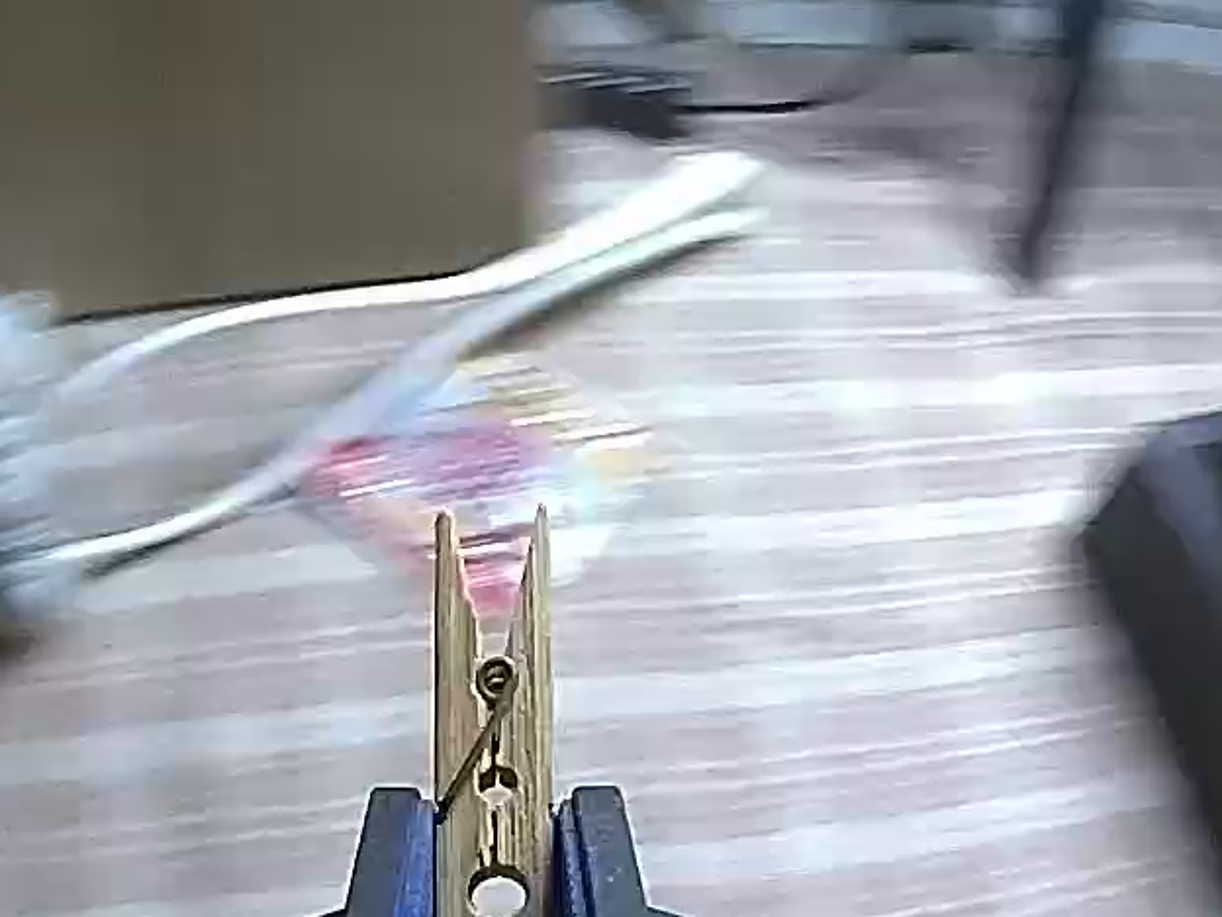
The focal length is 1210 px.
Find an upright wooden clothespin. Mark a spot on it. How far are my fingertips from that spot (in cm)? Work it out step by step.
Where the fingertips would meet: pixel (497, 823), depth ≈ 13.1 cm
Upright wooden clothespin: pixel (496, 771), depth ≈ 12.0 cm
Forward = object depth - fingertip depth = 12.0 - 13.1 = -1.1 cm
Right of the fingertips ≈ 0.0 cm
Down from the fingertips ≈ -0.8 cm
Straight-line distance = sqrt(forward^2 + right^2 + down^2) = sqrt((-1.1)^2 + 0.0^2 + (-0.8)^2) = 1.4 cm
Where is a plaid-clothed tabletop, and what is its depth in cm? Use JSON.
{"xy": [130, 849], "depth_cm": 24.3}
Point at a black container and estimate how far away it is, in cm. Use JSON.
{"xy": [1168, 555], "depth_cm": 25.0}
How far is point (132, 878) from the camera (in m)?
0.239
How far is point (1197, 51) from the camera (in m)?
0.436
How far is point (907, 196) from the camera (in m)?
0.368
